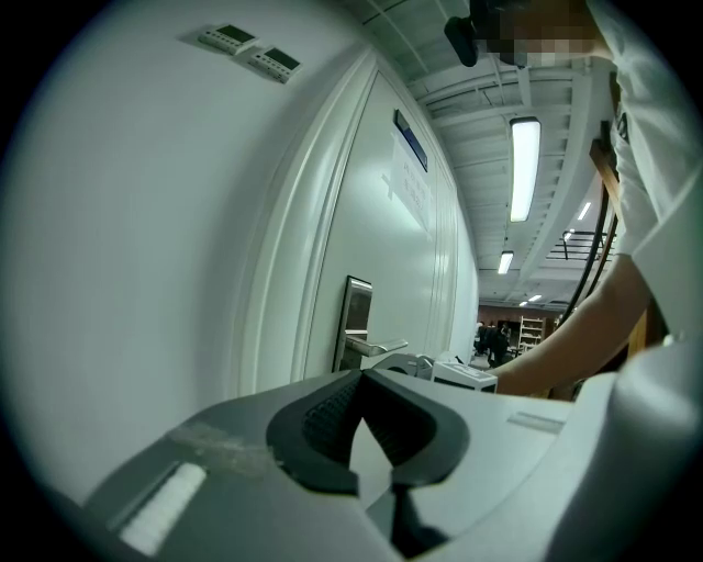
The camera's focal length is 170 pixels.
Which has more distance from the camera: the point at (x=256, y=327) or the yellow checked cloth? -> not found
